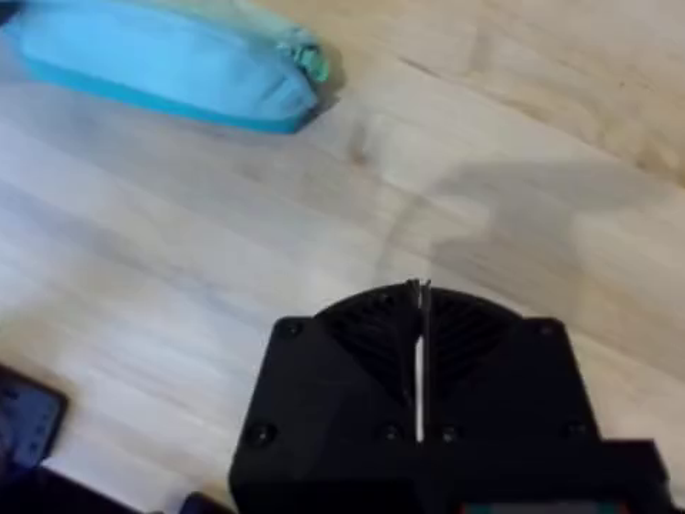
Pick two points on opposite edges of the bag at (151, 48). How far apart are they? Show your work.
Real span ≈ 21.7 cm
Edge pixels: (6, 24), (327, 78)
Apparent span = √((327 - 6)² + (78 - 24)²) = 326 px
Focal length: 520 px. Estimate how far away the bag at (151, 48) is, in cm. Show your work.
Depth = focal length · real span / apparent span = 520 · 21.7 / 326 = 34.6 cm
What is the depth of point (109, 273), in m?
0.43
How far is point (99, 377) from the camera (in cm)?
44.5
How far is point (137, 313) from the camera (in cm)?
43.7
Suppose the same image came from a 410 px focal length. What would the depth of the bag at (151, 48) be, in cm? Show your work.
Depth = focal length · real span / apparent span = 410 · 21.7 / 326 = 27.3 cm
